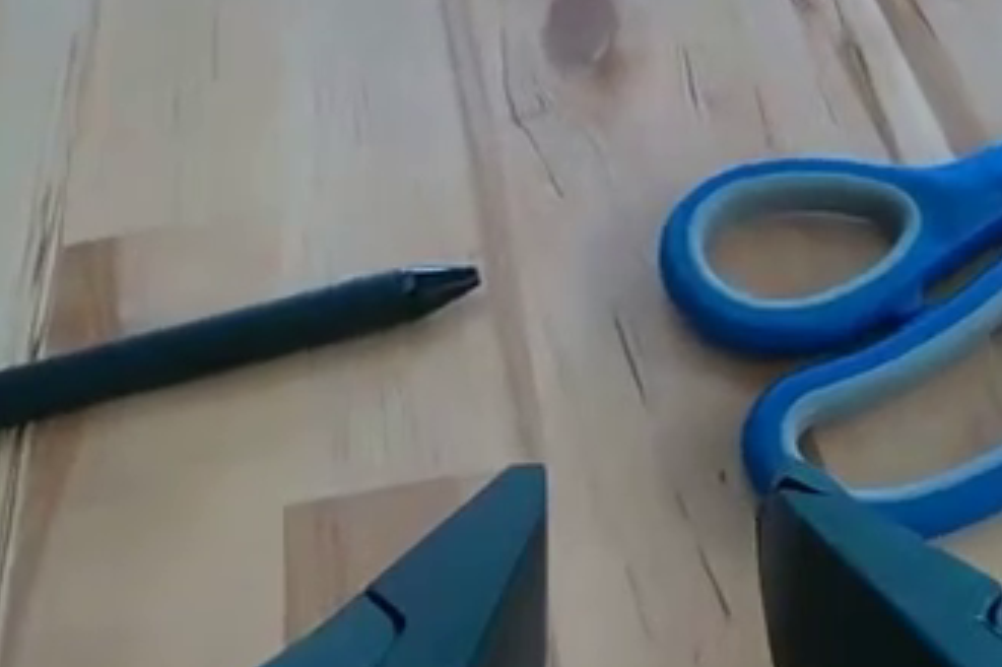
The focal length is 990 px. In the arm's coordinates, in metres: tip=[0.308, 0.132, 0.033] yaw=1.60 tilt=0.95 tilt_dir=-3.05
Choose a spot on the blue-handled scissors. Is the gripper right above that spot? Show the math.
Blue-handled scissors: at (951, 336)
Spot straight below the gripper: (670, 632)
Offset right in the image: about 0.048 m
Offset up in the image: about 0.045 m
Image right, in the arm's axes = (cos(yaw), sin(yaw)) = (cos(1.60), sin(1.60)) = (-0.029, 1.000)
Image up, in the arm's axes = (-sin(yaw), cos(yaw)) = (-1.000, -0.029)
Move = offset right * image right + offset up * image up = 0.048 * (-0.029, 1.000) + 0.045 * (-1.000, -0.029) = (-0.046, 0.047) m
New position = tip + move = (0.308, 0.132) + (-0.046, 0.047) = (0.262, 0.179) m
Length of the move = sqrt((-0.046)^2 + 0.047^2) = 0.066 m
Lined up (within 0.02 m)? 0.066 >= 0.02, so no
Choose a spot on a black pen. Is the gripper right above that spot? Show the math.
Black pen: at (65, 382)
Spot straight below the gripper: (670, 632)
Offset right in the image: about -0.101 m
Offset up in the image: about 0.042 m
Image right, in the arm's axes = (cos(yaw), sin(yaw)) = (cos(1.60), sin(1.60)) = (-0.029, 1.000)
Image up, in the arm's axes = (-sin(yaw), cos(yaw)) = (-1.000, -0.029)
Move = offset right * image right + offset up * image up = -0.101 * (-0.029, 1.000) + 0.042 * (-1.000, -0.029) = (-0.039, -0.102) m
New position = tip + move = (0.308, 0.132) + (-0.039, -0.102) = (0.269, 0.030) m
Length of the move = sqrt((-0.039)^2 + (-0.102)^2) = 0.109 m
Lined up (within 0.02 m)? 0.109 >= 0.02, so no
